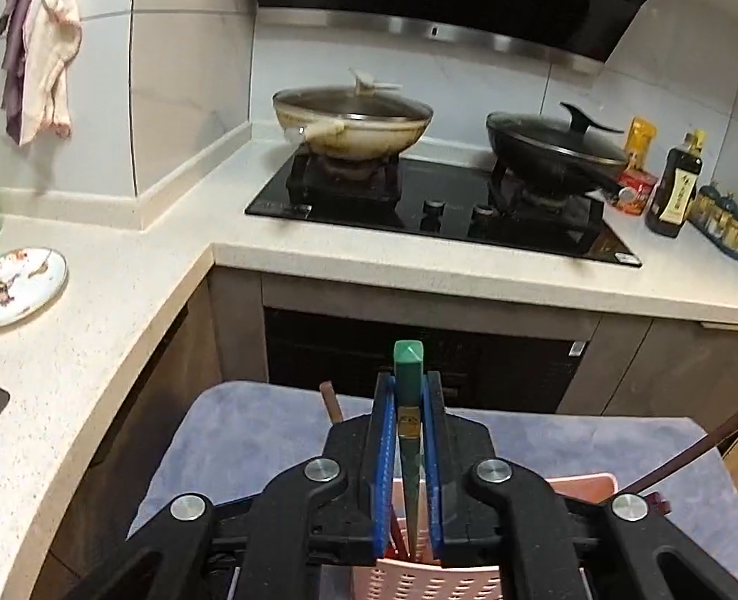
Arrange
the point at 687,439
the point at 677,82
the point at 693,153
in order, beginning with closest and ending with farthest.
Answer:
the point at 687,439 < the point at 693,153 < the point at 677,82

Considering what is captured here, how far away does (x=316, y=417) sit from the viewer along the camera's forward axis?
1.598 ft

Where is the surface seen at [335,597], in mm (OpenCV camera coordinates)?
(-34, 256, 314)

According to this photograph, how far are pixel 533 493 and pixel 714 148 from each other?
1.494 metres

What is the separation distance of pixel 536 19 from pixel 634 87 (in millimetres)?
387

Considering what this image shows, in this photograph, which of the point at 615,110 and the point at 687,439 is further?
the point at 615,110

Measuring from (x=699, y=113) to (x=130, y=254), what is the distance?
1483mm

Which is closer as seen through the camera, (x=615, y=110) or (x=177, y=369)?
(x=177, y=369)

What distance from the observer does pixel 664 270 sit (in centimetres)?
74.2

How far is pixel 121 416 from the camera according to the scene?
42.5 cm

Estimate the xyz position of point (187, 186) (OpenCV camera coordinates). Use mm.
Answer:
(-362, -217, 795)

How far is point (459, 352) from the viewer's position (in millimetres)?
761

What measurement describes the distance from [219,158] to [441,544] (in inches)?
39.58

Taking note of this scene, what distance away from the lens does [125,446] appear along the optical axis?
0.452 metres

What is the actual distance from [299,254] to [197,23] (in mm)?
502

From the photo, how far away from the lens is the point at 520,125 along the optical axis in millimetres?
782

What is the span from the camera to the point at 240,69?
0.959 meters

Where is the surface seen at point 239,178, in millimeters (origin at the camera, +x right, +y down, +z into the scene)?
(-280, -253, 882)

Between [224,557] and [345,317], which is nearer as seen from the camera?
[224,557]

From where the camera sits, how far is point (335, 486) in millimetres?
80

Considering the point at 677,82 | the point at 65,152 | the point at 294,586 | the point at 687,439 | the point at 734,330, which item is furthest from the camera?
the point at 677,82

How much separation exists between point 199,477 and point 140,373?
0.512ft

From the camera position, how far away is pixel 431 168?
104.1 centimetres
